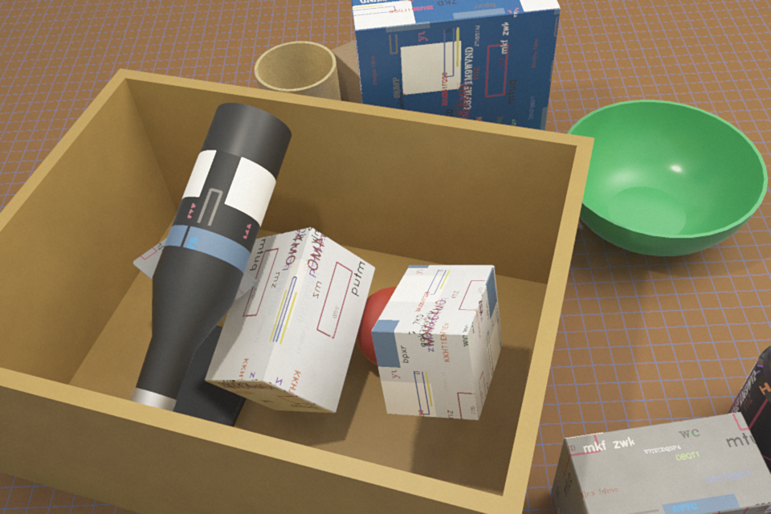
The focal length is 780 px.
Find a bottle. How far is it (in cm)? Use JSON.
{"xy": [210, 243], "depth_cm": 54.0}
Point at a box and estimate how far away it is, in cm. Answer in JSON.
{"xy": [439, 341], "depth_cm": 49.2}
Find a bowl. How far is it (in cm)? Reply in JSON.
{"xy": [667, 177], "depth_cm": 77.1}
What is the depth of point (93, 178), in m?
0.64
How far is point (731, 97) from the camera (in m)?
0.86
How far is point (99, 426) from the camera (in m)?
0.47
